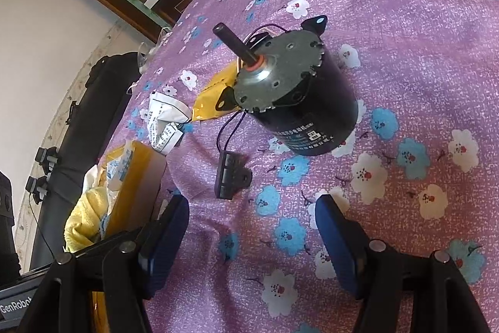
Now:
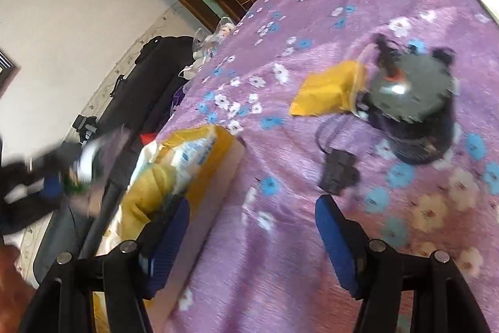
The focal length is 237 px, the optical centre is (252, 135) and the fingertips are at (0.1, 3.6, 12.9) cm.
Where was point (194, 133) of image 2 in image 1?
[120, 151]
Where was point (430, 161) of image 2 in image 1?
[328, 149]
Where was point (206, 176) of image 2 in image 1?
[129, 192]
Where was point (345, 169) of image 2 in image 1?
[231, 171]
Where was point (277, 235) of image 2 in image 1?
[187, 244]
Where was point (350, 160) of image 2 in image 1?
[237, 161]
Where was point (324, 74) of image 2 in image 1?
[221, 73]
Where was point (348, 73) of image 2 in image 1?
[235, 68]
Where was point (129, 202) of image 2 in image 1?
[69, 227]
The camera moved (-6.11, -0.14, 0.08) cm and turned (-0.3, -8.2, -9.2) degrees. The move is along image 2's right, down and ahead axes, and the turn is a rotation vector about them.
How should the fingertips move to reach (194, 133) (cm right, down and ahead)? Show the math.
In image 1: (120, 151)
Lens distortion: too large to triangulate
Depth ≈ 30.2 cm
Right of the camera ≈ -7.6 cm
Down from the camera ≈ -0.3 cm
Offset = (right, down, depth) − fingertips = (-7.6, -0.3, 30.2) − (0.1, 3.6, 12.9) = (-7.7, -3.9, 17.3) cm
Would the fingertips close on that exact spot? no
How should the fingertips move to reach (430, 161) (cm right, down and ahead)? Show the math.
In image 1: (328, 149)
Lens distortion: too large to triangulate
Depth ≈ 12.6 cm
Right of the camera ≈ 12.0 cm
Down from the camera ≈ 1.7 cm
Offset = (right, down, depth) − fingertips = (12.0, 1.7, 12.6) − (0.1, 3.6, 12.9) = (11.9, -1.9, -0.3) cm
Would the fingertips close on that exact spot? no
